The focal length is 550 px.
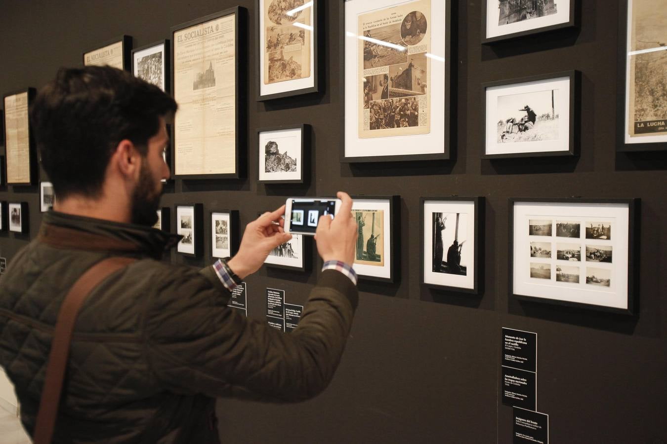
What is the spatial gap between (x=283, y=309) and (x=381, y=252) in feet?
2.23

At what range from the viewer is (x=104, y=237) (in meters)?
1.04

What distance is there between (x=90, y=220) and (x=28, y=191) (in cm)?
364

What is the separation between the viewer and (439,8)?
75.0 inches

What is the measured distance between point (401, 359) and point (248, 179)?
3.77ft

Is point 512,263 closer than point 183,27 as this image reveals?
Yes

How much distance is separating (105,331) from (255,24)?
195 centimetres

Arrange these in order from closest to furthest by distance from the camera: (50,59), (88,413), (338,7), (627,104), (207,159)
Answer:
(88,413) → (627,104) → (338,7) → (207,159) → (50,59)

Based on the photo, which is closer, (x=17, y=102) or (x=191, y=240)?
(x=191, y=240)

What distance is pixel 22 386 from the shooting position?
3.52 ft

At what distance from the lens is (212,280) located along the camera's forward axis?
165 cm

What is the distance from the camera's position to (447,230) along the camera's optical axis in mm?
1923

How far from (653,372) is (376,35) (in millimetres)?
1473

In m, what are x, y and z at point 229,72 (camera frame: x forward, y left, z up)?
(2.67, 0.51, 0.73)

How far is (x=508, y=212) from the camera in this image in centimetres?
178

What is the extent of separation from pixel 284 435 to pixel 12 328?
1.74 m

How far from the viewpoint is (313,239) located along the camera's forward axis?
7.87 ft

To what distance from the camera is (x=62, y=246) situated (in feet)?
3.43

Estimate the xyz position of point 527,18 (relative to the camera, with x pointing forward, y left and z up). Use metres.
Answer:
(1.71, -0.61, 0.64)

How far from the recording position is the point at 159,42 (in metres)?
3.02

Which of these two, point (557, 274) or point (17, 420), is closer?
point (557, 274)

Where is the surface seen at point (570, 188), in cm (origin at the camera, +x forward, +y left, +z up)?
(167, -73, 10)

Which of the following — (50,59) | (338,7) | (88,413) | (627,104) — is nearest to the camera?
(88,413)
